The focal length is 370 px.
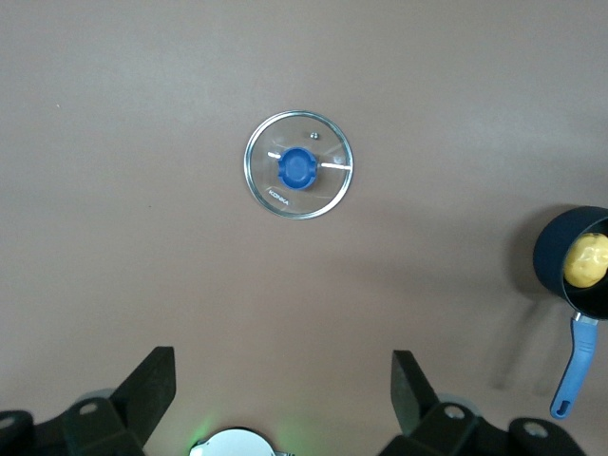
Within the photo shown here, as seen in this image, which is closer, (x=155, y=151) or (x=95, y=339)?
(x=155, y=151)

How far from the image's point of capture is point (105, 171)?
0.60 meters

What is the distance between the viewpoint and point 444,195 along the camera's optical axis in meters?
0.60

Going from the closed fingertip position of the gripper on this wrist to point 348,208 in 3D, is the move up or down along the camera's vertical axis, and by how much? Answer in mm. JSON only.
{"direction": "up", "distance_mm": 101}

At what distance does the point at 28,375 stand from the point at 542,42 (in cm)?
104.5

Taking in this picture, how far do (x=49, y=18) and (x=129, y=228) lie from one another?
333 millimetres

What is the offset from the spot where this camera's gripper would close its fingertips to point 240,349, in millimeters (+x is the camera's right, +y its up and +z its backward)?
(-110, -150, -502)

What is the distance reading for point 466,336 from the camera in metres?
0.65

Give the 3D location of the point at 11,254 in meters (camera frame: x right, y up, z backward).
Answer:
(-0.512, -0.038, -0.633)

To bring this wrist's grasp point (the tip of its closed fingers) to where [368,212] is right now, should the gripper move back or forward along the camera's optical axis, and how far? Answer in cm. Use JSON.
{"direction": "forward", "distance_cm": 44.2}

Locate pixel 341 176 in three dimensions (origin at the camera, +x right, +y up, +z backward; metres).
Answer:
(0.055, 0.089, -0.590)

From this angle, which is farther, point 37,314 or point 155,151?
point 37,314

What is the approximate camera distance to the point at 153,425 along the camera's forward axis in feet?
0.42

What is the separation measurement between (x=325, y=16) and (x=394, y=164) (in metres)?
0.24

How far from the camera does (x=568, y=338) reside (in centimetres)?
65.2

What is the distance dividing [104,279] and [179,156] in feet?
0.85

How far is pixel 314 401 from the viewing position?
689 mm

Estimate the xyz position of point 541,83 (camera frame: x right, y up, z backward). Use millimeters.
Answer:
(358, 227, -556)

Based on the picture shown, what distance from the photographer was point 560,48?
545mm

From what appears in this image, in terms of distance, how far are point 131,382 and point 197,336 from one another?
0.58 meters

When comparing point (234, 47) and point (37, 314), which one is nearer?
point (234, 47)

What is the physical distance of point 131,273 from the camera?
0.64 metres

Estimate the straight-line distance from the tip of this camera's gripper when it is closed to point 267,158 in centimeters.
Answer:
46.2

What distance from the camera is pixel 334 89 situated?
0.56 m

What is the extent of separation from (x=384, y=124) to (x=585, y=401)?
62.7 cm
